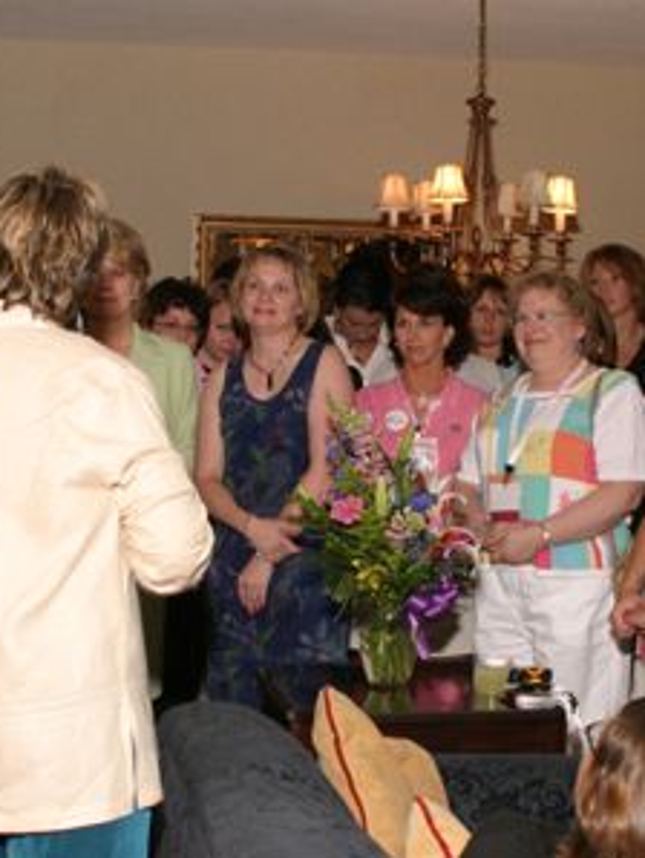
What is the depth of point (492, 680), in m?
3.965
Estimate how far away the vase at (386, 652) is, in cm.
397.1
